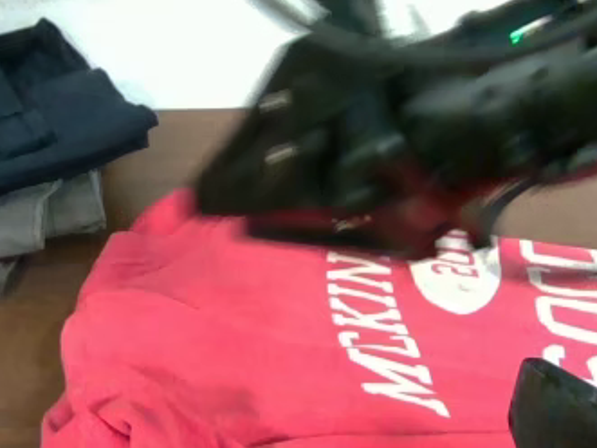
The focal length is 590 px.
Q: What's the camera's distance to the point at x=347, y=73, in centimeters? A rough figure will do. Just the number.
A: 18
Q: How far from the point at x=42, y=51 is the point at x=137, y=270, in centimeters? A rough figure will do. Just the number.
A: 30
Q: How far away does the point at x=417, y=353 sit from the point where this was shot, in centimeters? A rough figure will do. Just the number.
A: 32
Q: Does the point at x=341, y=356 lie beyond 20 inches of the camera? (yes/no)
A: no
